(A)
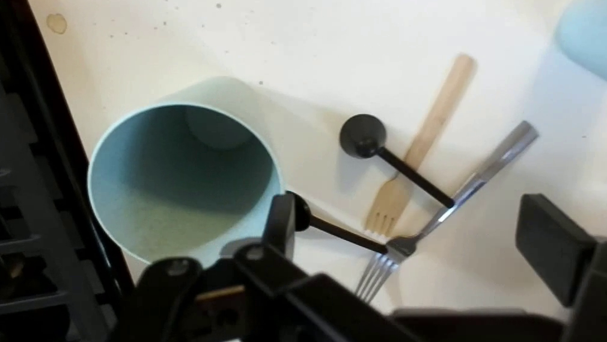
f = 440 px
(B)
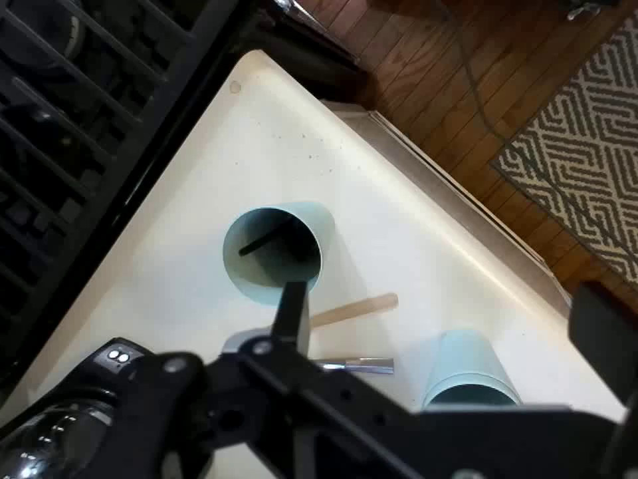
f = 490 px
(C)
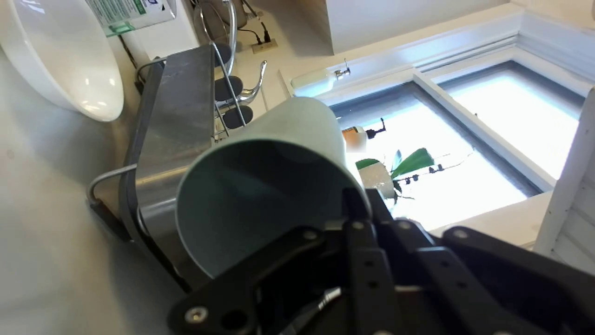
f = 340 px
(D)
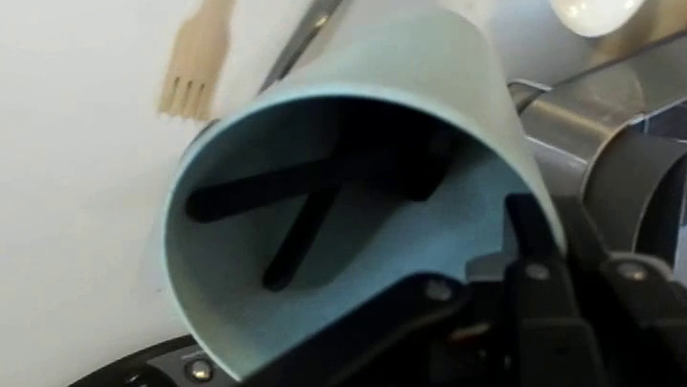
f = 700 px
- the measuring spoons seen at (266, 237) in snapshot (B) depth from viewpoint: 0.50 metres
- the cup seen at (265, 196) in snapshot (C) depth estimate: 0.22 metres
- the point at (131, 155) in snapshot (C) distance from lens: 0.30 metres
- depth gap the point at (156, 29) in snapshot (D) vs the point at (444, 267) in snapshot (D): 0.13 metres
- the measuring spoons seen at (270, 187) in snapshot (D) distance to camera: 0.18 metres
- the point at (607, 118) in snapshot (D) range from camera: 0.40 metres
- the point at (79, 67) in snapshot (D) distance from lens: 0.33 metres
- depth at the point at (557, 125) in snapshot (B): 1.25 metres
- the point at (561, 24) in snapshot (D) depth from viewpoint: 0.50 metres
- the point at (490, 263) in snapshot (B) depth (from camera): 0.50 metres
